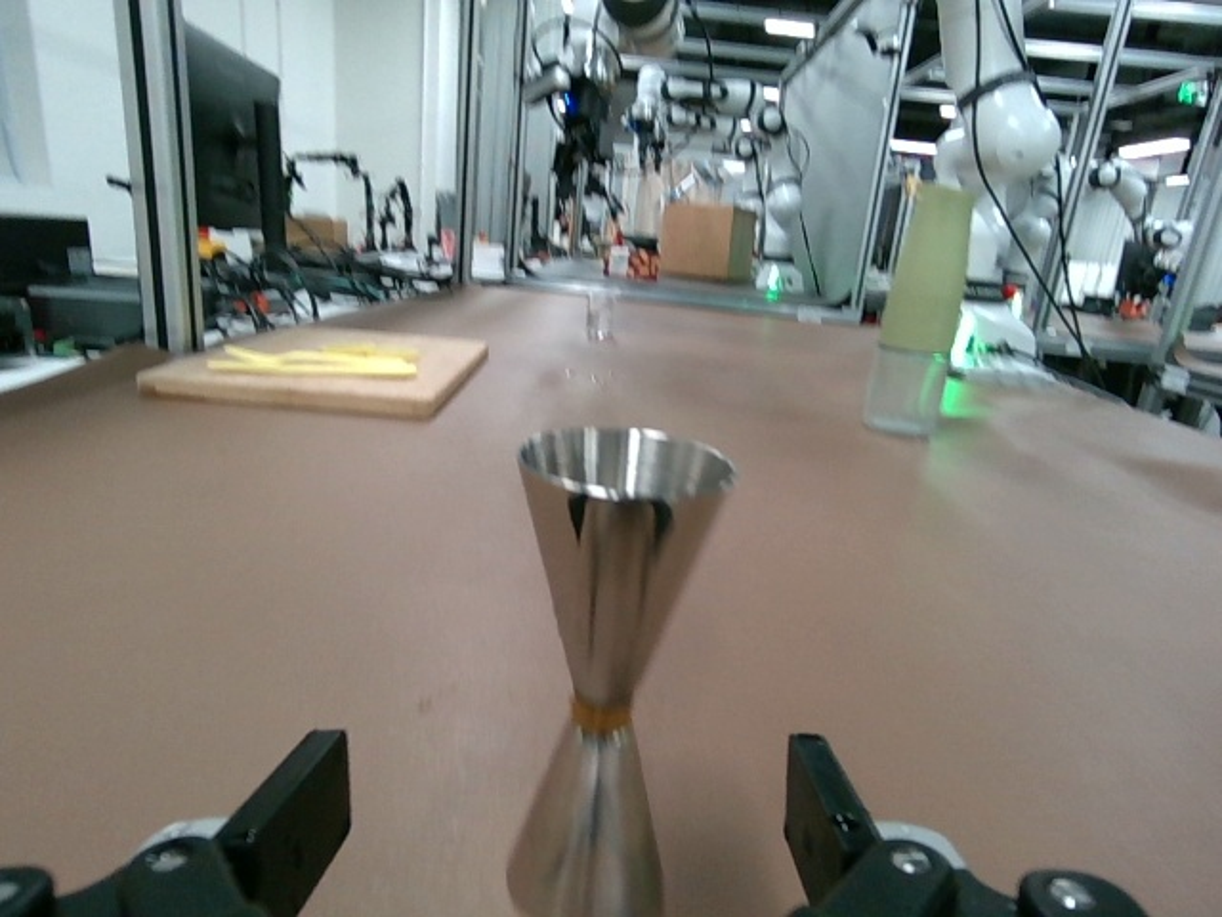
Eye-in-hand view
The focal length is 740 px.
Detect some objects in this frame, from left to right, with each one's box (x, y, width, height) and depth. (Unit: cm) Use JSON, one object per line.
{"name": "black computer monitor", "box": [0, 214, 92, 82], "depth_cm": 75.6}
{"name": "wooden cutting board", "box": [137, 327, 350, 91], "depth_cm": 75.4}
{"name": "black computer monitor", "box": [185, 25, 101, 223], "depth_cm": 133.4}
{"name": "silver metal jigger", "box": [508, 428, 227, 489], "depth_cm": 14.9}
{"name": "clear glass cup", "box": [863, 346, 86, 91], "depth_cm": 71.0}
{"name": "green cylinder", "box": [880, 183, 94, 170], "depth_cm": 68.4}

